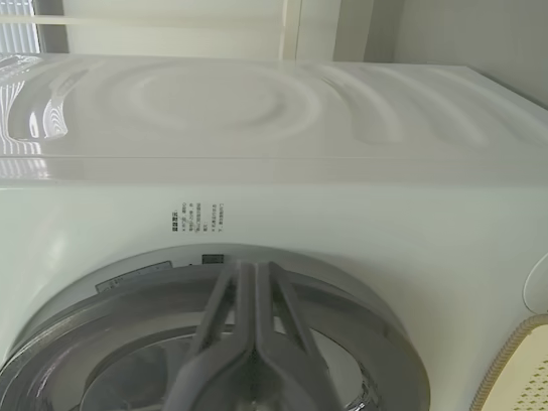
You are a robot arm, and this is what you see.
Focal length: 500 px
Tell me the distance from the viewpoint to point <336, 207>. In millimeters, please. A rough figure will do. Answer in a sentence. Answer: Point <336, 207> lies at roughly 459 millimeters from the camera.
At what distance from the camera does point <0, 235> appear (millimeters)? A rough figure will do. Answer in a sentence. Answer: Measured from the camera, point <0, 235> is 418 millimeters away.
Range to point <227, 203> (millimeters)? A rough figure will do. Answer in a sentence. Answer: Point <227, 203> sits 441 millimeters from the camera.
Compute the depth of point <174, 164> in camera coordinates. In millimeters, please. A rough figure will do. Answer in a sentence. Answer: Judging by eye, point <174, 164> is 455 millimeters from the camera.
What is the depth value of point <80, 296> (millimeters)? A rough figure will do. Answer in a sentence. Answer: From the viewpoint of this photo, point <80, 296> is 453 millimeters away.
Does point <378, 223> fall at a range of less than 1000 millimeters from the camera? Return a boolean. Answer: True
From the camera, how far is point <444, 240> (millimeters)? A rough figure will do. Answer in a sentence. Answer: From the viewpoint of this photo, point <444, 240> is 497 millimeters away.
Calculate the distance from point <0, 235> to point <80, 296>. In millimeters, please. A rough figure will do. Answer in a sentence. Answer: The estimated distance from point <80, 296> to point <0, 235> is 91 millimeters.
